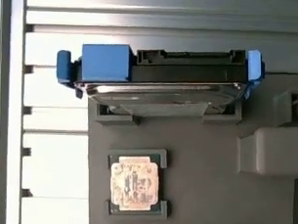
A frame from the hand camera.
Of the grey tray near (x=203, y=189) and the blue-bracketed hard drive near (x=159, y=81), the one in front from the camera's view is the blue-bracketed hard drive.
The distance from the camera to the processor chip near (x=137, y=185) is 34.7 centimeters.
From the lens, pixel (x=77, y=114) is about 38.4 centimeters away.
